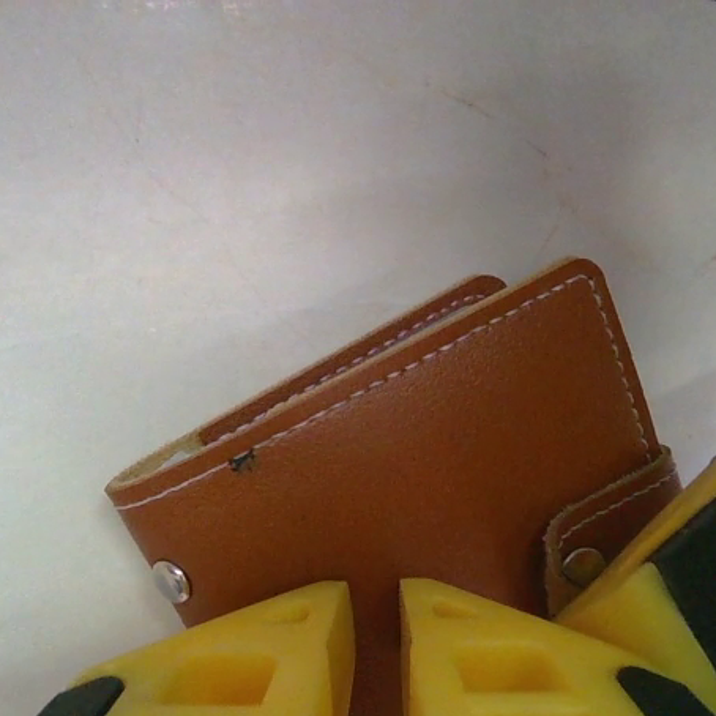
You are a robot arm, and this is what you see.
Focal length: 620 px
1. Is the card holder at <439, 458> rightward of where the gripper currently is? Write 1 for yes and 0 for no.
1
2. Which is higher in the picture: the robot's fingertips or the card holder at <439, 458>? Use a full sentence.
The card holder at <439, 458> is higher in the picture.
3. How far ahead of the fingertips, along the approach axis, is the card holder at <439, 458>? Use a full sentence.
Along where the gripper points, the separation between its tips and the card holder at <439, 458> is 8mm.
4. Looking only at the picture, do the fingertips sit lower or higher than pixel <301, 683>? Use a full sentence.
The fingertips are higher in the picture.
